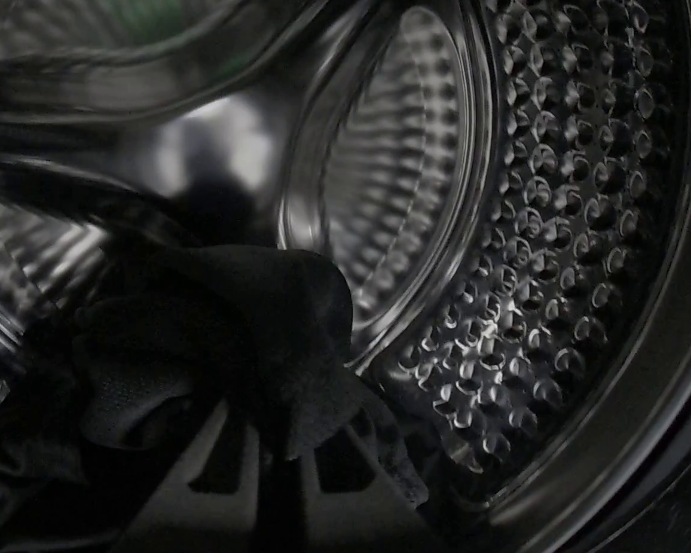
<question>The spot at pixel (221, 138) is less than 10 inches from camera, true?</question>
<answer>Yes.</answer>
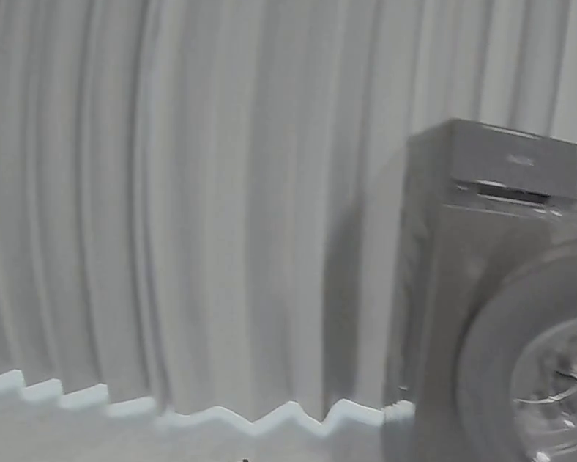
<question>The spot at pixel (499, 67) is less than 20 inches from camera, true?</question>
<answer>No.</answer>
